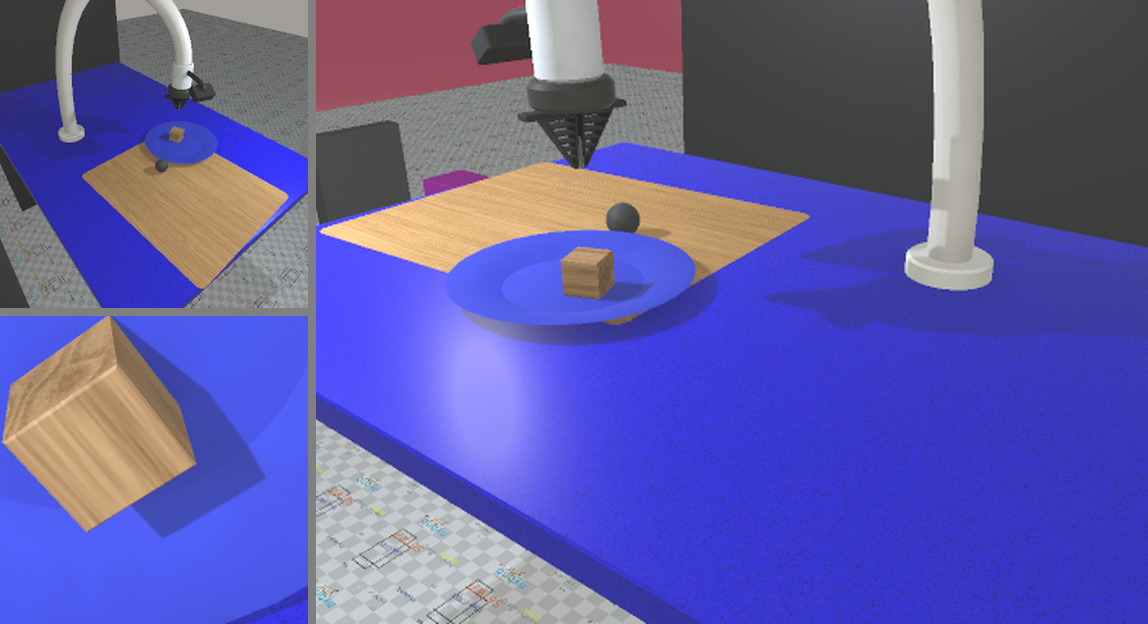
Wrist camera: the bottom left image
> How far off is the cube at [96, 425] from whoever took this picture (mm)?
197mm
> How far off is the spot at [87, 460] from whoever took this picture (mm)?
203mm
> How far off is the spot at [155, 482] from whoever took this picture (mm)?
209mm
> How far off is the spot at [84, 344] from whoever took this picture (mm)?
215mm
